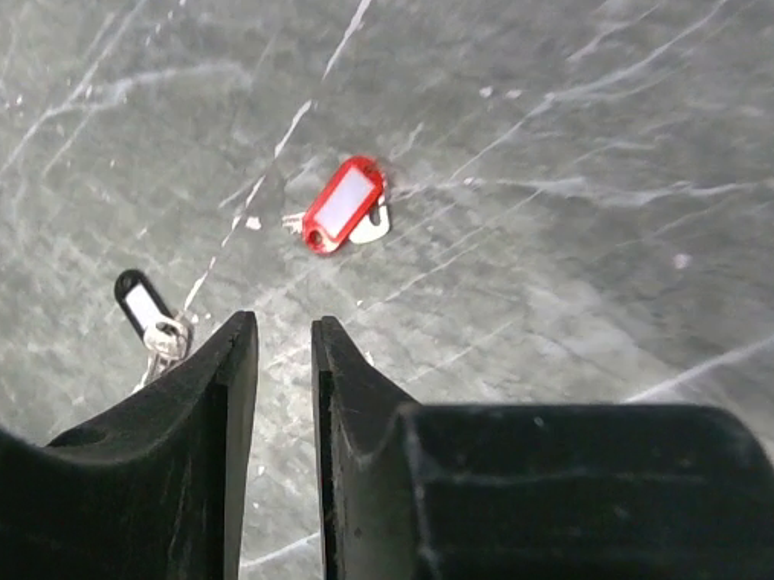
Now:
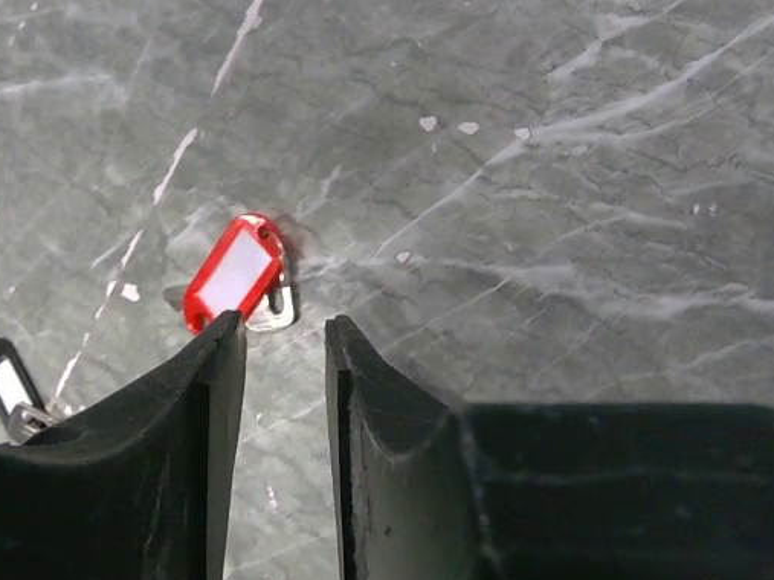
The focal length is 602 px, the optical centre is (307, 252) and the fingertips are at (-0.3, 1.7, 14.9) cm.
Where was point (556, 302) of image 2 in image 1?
[572, 202]
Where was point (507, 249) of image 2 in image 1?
[540, 170]
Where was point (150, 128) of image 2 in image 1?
[272, 102]
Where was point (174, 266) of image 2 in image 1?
[291, 200]
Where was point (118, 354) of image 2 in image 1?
[241, 271]
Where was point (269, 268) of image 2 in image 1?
[371, 194]
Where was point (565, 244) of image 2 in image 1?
[578, 165]
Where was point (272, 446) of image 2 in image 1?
[370, 322]
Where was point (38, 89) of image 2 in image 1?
[173, 76]
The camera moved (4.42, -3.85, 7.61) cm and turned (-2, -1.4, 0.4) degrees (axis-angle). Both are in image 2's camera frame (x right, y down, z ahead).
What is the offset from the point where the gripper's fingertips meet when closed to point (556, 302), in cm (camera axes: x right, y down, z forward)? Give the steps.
In image 1: (572, 202)
Lens distortion: small
With the camera's turn undone = (572, 202) rotated by (2, 1.4, -0.4) degrees = (590, 178)
Shift in y = 178 − 302 = -124 px
Pixels from centre = 178 − 252 = -74 px
Depth = (focal length × move down − pixels from centre × move ahead) ÷ shift = (602 × (-3.85) − (-74) × 7.61) ÷ (-124) = (-2317.7 − (-563.14)) ÷ (-124) = -1754.56 ÷ (-124) = 14.1 cm
Right of the camera = (x − centre x) × depth ÷ focal length = (556 − 307) × 14.1 ÷ 602 = 5.8 cm
Down from the camera = (y − centre y) × depth ÷ focal length = (302 − 252) × 14.1 ÷ 602 = 1.2 cm
Offset = (right, down, depth) − fingertips = (5.8, 1.2, 14.1) − (-0.3, 1.7, 14.9) = (6.1, -0.5, -0.8) cm
Is that point where the fingertips would close? no
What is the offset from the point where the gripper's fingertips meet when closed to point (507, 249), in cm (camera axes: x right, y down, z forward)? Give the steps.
In image 1: (540, 170)
Lens distortion: small
With the camera's turn undone = (540, 170) rotated by (2, 1.4, -0.4) degrees = (558, 146)
Shift in y = 146 − 249 = -103 px
Pixels from centre = 146 − 252 = -106 px
Depth = (focal length × move down − pixels from centre × move ahead) ÷ shift = (602 × (-3.85) − (-106) × 7.61) ÷ (-103) = (-2317.7 − (-806.66)) ÷ (-103) = -1511.04 ÷ (-103) = 14.7 cm
Right of the camera = (x − centre x) × depth ÷ focal length = (507 − 307) × 14.7 ÷ 602 = 4.9 cm
Down from the camera = (y − centre y) × depth ÷ focal length = (249 − 252) × 14.7 ÷ 602 = -0.1 cm
Offset = (right, down, depth) − fingertips = (4.9, -0.1, 14.7) − (-0.3, 1.7, 14.9) = (5.2, -1.8, -0.2) cm
Is that point where the fingertips would close? no
